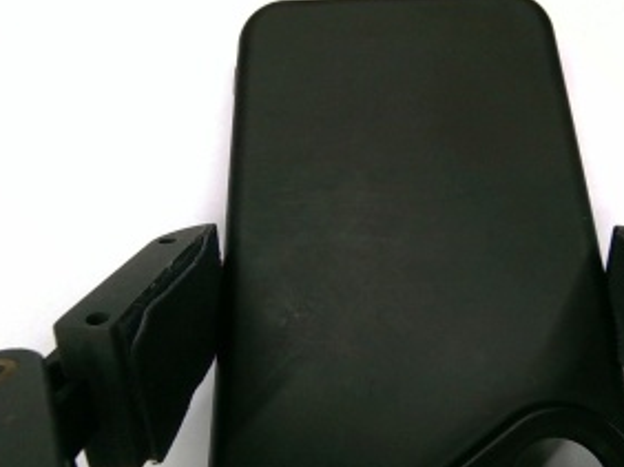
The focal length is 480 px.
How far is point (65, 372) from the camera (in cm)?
6.1
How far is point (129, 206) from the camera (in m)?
0.122
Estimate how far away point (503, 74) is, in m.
0.102
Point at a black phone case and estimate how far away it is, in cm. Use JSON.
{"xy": [419, 348], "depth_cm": 8.4}
